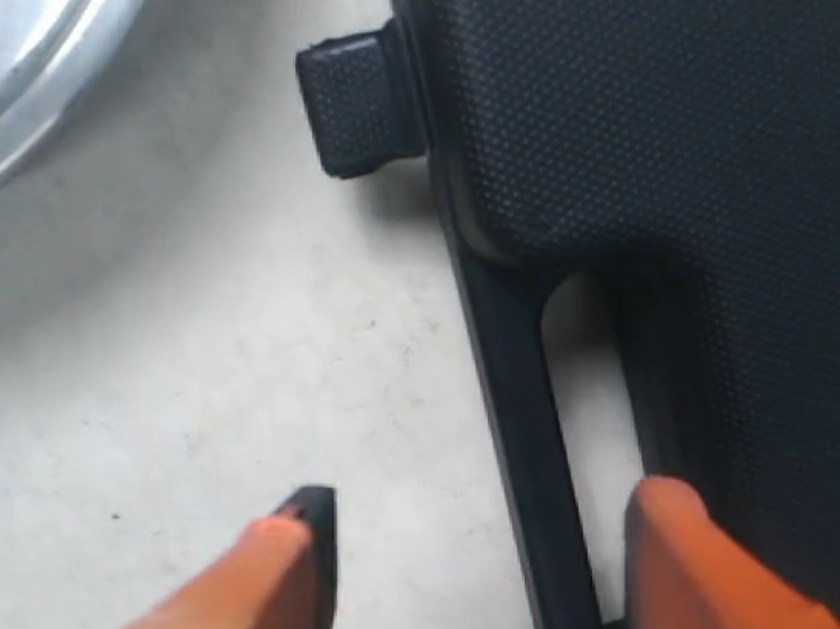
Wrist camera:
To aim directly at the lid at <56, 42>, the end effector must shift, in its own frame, up.
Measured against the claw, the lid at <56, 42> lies left.
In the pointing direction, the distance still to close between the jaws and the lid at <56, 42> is 0.048 m.
